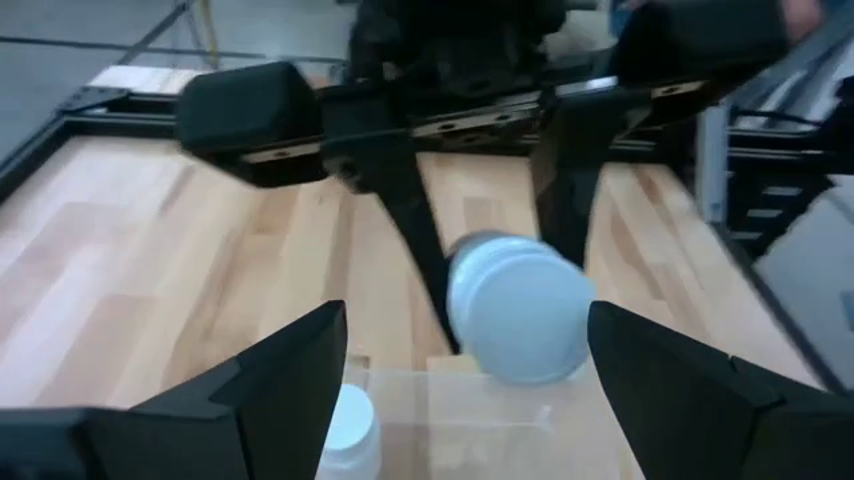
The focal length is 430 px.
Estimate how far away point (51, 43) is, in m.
2.38
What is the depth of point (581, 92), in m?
0.14
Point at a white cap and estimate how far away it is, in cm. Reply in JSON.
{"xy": [521, 292], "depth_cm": 11.1}
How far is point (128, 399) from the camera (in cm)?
29.6
